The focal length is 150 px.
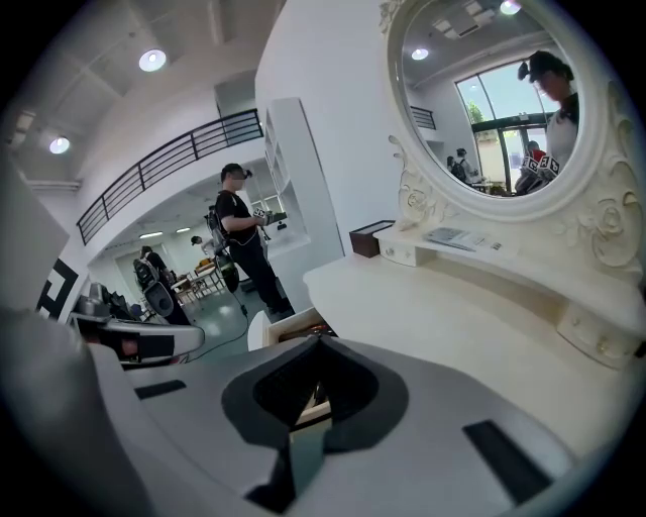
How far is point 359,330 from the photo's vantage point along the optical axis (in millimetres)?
291

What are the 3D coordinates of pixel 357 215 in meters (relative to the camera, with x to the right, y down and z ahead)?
(0.205, -0.263, 0.852)

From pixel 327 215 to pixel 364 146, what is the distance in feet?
2.01

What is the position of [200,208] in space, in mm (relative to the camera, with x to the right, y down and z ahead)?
(-3257, -1404, 3328)

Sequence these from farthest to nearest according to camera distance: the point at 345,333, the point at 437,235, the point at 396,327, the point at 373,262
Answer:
the point at 373,262 > the point at 437,235 > the point at 345,333 > the point at 396,327

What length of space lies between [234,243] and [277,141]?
2.932 feet

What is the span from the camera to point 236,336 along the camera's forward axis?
4.889 ft

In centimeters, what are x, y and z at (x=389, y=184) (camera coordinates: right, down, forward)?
(26.1, -30.0, 53.3)

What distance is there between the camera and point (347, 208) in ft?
3.05

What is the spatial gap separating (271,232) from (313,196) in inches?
60.65

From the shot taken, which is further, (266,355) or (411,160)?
(411,160)

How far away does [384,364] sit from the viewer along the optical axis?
6.7cm

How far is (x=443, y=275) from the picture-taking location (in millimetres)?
338

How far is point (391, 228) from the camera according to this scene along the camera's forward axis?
526mm

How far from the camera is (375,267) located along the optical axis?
496 millimetres

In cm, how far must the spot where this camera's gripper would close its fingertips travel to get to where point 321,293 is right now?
35.8

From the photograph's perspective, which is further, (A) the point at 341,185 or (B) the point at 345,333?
(A) the point at 341,185

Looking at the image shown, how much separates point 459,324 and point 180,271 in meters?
5.14

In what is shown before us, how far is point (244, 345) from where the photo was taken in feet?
4.36

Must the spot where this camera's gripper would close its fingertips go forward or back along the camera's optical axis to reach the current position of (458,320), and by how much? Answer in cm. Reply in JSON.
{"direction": "forward", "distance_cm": 10.9}

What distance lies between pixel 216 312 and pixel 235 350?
120.5cm

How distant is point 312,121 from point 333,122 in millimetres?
316

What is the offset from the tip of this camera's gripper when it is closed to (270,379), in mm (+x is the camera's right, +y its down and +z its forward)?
(-18, 3, -47)

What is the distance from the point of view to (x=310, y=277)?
22.92 inches

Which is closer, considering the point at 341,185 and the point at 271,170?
the point at 341,185

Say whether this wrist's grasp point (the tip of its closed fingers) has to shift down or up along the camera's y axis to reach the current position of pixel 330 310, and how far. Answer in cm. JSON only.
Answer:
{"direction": "down", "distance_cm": 7.3}

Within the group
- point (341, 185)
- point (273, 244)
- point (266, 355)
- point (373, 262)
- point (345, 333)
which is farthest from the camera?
point (273, 244)
